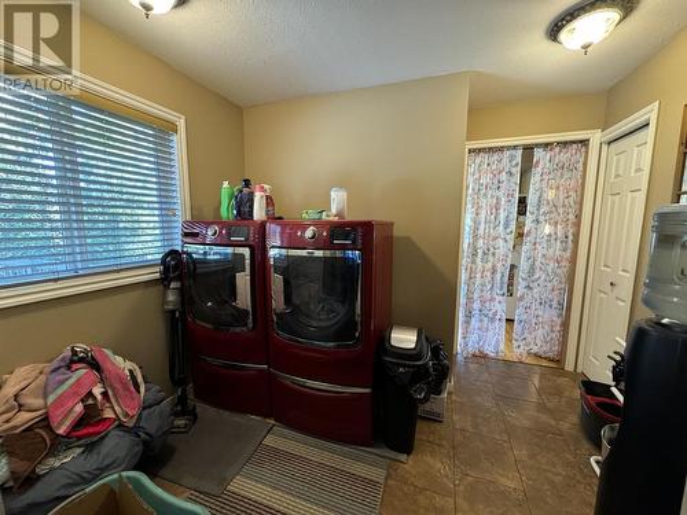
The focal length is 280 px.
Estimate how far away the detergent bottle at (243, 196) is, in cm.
197.4
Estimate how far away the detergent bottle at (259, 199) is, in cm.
189.3
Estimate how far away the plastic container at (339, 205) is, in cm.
191.5
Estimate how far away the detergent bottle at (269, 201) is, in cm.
196.1
